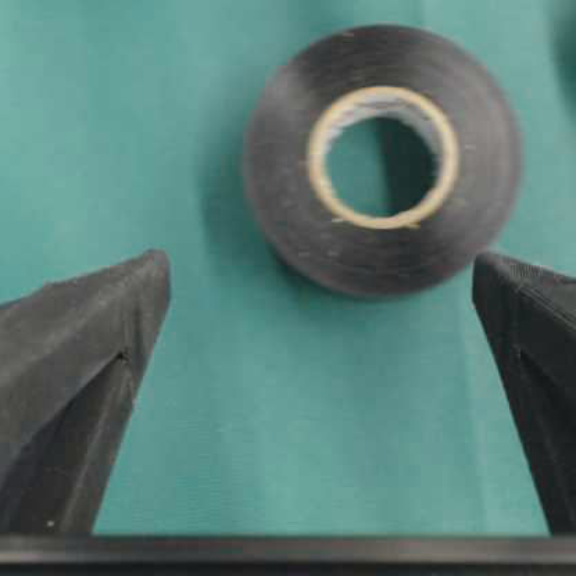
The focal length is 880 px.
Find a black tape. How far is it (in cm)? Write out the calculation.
Location: (351, 257)
Edges: (260, 221), (504, 99)
Size in pixels = √((504 - 260)² + (221 - 99)²) = 273 px
Physical size ≈ 6.9 cm
Depth = focal length × physical size / size in pixels = 880 × 6.9 / 273 = 22.2 cm
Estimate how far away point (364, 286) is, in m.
0.215
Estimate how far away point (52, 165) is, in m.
0.236
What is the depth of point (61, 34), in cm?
24.2
